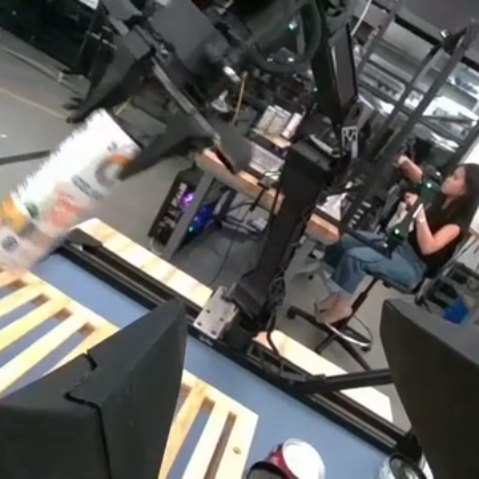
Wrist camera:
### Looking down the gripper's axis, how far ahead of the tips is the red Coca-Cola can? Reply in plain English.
The gripper's remaining advance to be level with the red Coca-Cola can is 25.9 centimetres.

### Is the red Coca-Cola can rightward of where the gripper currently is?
yep

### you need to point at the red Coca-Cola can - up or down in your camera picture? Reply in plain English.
To point straight at the red Coca-Cola can, the robot's hand shifts in its camera picture down.

